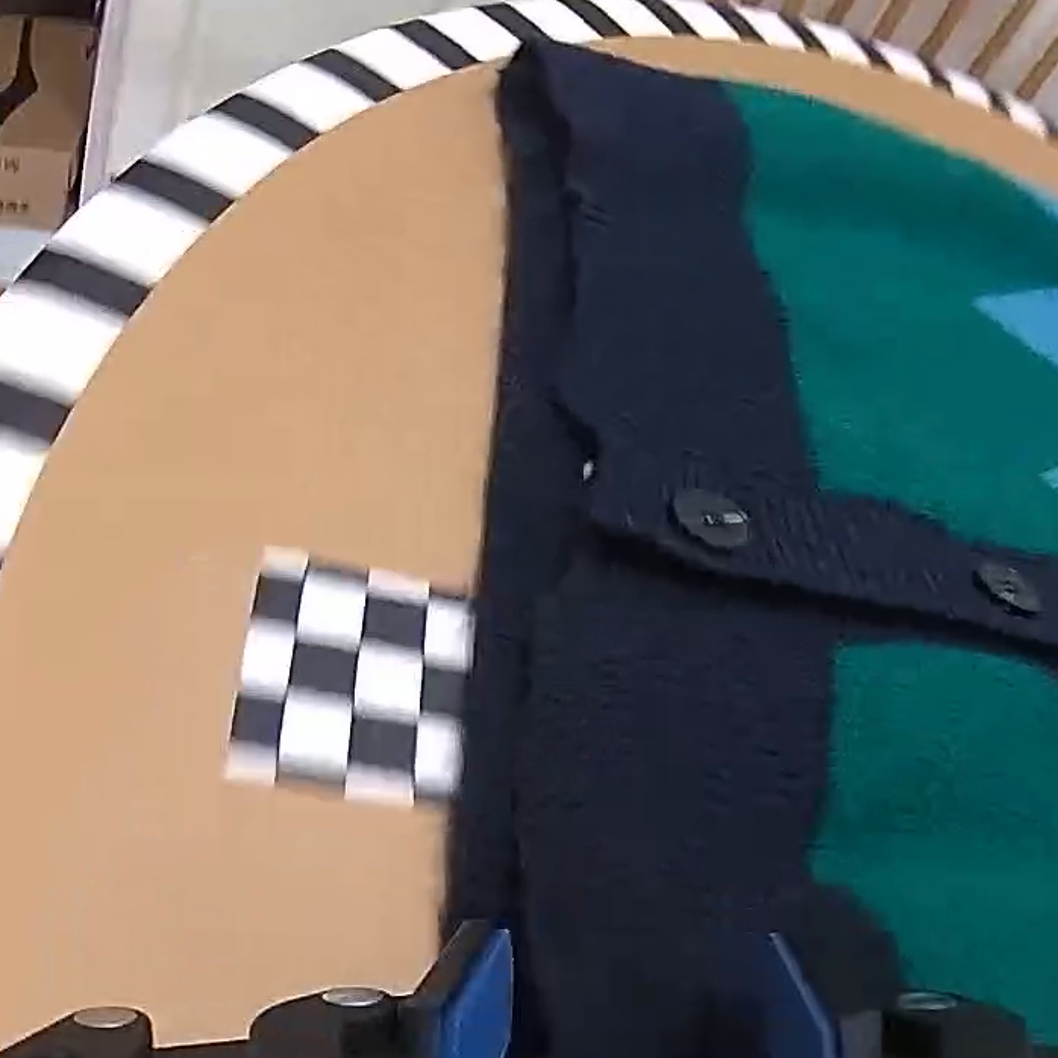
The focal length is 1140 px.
If you covered the left half of this photo with your hand, would most of the knitted garment at (822, 379) still be visible? Answer: Yes.
Of the two upright gridlines in a rule-of-thirds overlay, which one, left or right, is closer to the knitted garment at (822, 379)? Answer: Right.
